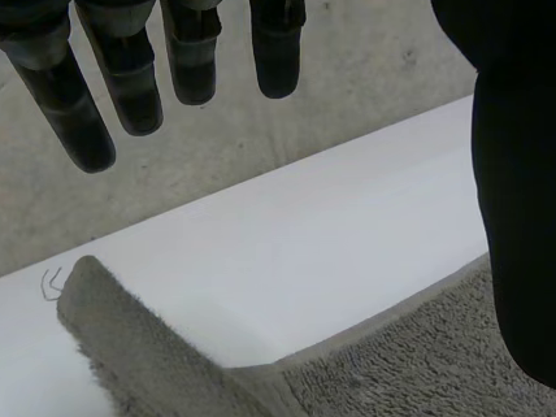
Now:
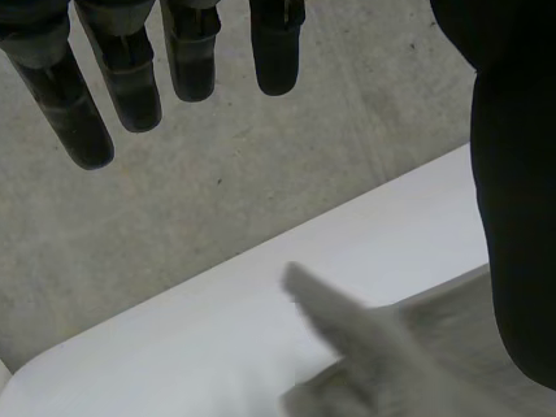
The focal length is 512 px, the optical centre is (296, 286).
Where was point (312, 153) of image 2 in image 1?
[202, 115]
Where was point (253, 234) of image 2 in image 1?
[117, 213]
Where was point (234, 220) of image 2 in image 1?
[90, 191]
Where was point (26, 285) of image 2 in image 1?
out of view
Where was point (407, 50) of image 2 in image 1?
[321, 7]
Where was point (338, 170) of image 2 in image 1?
[232, 142]
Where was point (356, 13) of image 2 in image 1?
out of view
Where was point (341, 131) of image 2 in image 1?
[239, 92]
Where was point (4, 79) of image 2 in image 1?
out of view
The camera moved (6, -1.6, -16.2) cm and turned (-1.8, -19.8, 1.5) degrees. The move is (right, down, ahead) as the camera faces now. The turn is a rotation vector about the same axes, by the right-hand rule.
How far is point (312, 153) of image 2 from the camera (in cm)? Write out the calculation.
Same point in image 1: (202, 115)
Lens distortion: small
With the camera's turn undone = (202, 115) rotated by (1.8, 19.8, -1.5) degrees = (376, 98)
Shift in x = 376 - 312 = 64 px
Pixels from centre = 376 - 296 = 80 px
Depth = (focal length * move right - pixels from centre * move ahead) / shift = (512 * 6 - 80 * (-16.2)) / 64 = (3072 - (-1296)) / 64 = 4368 / 64 = 68.2 cm
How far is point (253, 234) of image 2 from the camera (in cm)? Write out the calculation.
Same point in image 1: (117, 213)
Lens distortion: small
With the camera's turn undone = (117, 213) rotated by (1.8, 19.8, -1.5) degrees = (298, 203)
Shift in x = 298 - 253 = 45 px
Pixels from centre = 298 - 296 = 2 px
Depth = (focal length * move right - pixels from centre * move ahead) / shift = (512 * 6 - 2 * (-16.2)) / 45 = (3072 - (-32.4)) / 45 = 3104.4 / 45 = 69.0 cm
